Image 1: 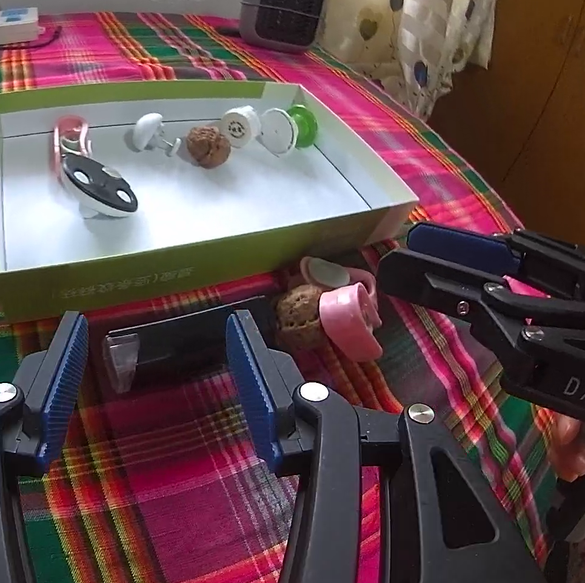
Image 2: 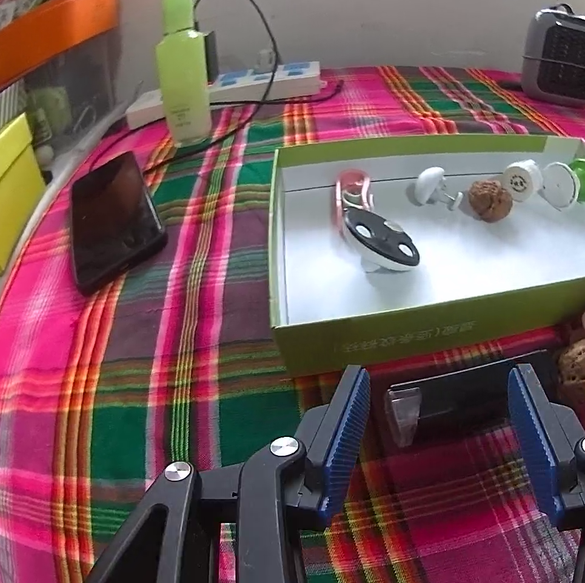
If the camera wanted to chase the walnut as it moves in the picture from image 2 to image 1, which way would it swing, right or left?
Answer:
Left.
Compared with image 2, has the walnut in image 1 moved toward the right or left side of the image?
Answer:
Left.
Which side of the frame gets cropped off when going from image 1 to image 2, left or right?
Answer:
Right.
